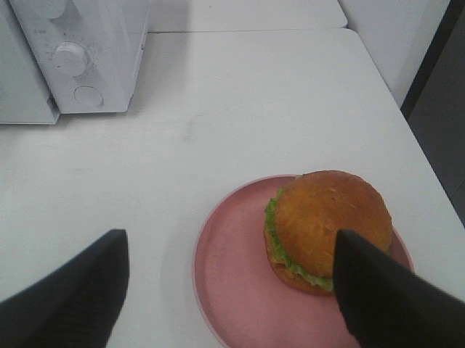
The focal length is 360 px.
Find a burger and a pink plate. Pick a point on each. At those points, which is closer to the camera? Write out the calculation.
Burger: at (327, 221), depth: about 29.4 cm
Pink plate: at (232, 275), depth: about 36.4 cm
Depths: 29.4 < 36.4
Closer to the camera: burger
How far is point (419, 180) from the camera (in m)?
0.45
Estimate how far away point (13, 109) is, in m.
0.51
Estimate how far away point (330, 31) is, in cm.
69.4
